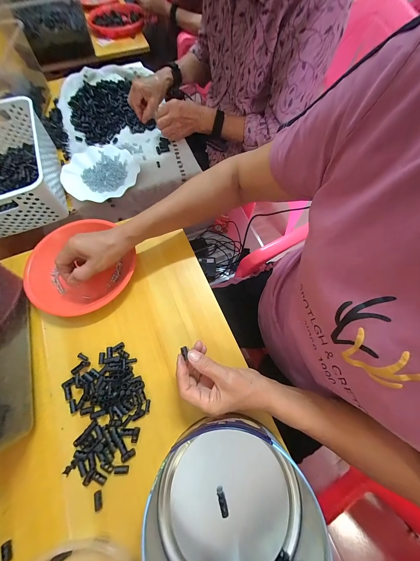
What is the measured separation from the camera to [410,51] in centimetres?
14.4

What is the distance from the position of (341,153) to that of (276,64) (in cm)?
41.9

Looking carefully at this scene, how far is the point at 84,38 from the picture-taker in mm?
715

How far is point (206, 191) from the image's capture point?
0.34 metres

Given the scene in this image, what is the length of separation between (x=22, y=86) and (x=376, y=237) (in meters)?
1.01

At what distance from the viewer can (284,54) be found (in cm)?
41.1

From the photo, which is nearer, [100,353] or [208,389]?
[208,389]

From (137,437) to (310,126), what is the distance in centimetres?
45.7

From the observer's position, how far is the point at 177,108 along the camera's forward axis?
0.52 metres

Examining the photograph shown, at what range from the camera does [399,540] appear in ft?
2.19

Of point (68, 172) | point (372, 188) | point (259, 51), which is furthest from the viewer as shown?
point (68, 172)

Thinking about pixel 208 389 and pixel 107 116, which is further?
pixel 107 116

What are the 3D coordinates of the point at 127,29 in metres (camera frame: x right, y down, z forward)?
(-0.328, -0.996, 0.809)

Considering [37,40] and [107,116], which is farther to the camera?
[37,40]

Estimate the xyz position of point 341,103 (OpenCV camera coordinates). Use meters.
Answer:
(0.121, -0.162, 0.187)

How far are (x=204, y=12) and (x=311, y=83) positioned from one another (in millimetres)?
392

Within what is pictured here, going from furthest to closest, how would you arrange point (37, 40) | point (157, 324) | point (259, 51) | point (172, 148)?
point (37, 40), point (172, 148), point (259, 51), point (157, 324)

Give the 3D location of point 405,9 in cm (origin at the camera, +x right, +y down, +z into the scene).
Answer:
(57.3, -79.4, 59.8)

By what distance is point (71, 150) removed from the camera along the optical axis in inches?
22.54

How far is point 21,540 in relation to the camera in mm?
257

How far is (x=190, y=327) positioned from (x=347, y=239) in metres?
0.27

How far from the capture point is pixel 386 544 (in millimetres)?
663

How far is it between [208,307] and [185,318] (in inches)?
1.85
